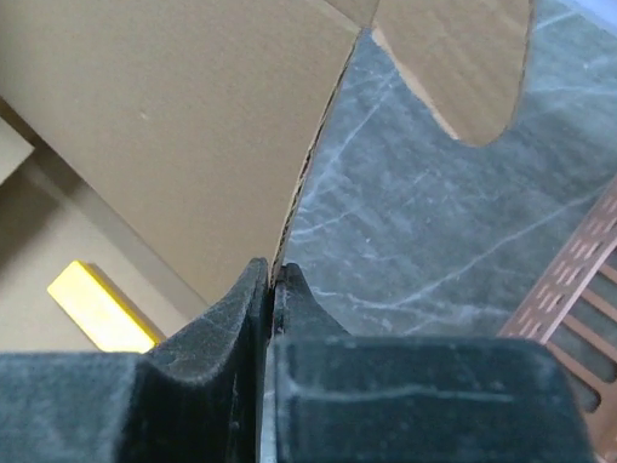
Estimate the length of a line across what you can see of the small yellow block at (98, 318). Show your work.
Physical size ≈ 3.5 cm
Edges: (84, 333), (121, 296)
Apparent size = √((121 − 84)² + (333 − 296)²) = 52 px
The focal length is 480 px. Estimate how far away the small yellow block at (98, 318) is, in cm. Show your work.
Depth = focal length × physical size ÷ apparent size = 480 × 3.5 ÷ 52 = 32.3 cm
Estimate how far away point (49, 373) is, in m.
0.033
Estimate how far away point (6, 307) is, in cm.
35.0
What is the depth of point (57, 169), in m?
0.369
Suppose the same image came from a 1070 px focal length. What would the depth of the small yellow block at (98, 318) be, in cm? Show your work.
Depth = focal length × physical size ÷ apparent size = 1070 × 3.5 ÷ 52 = 72.0 cm
